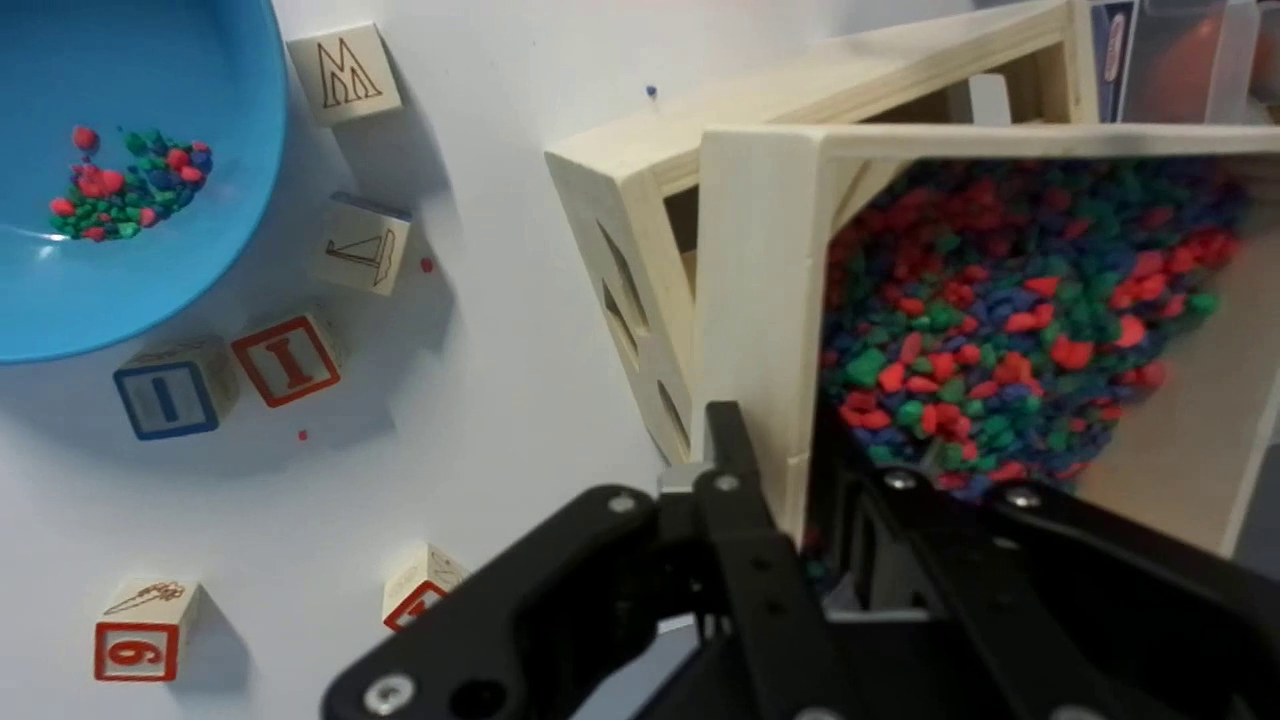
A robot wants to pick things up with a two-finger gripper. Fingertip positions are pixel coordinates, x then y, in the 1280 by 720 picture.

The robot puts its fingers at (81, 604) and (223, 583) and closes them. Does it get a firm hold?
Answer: Yes

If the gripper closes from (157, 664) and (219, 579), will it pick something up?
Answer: Yes

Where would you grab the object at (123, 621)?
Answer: [[88, 614], [225, 616]]

